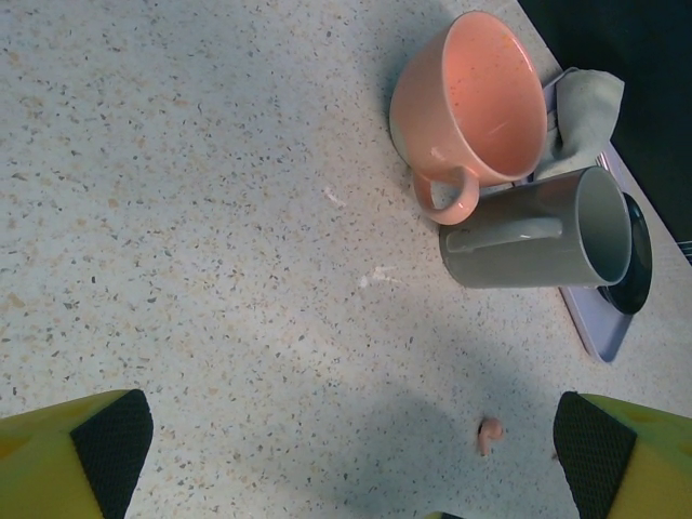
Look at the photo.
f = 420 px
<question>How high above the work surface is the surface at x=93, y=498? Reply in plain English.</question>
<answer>It's 5.7 in up.</answer>
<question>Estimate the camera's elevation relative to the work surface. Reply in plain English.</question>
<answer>The camera is at 9.3 in.</answer>
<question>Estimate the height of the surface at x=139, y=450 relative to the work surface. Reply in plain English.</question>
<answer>Its height is 5.3 in.</answer>
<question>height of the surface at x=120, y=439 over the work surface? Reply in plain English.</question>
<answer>It's 5.5 in up.</answer>
